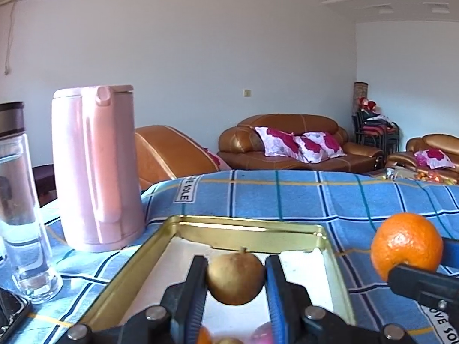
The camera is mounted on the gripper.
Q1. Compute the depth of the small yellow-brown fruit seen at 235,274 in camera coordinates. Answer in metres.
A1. 0.103 m

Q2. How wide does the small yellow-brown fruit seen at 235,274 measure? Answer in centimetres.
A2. 2.5 cm

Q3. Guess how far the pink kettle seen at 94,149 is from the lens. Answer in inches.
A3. 9.7 in

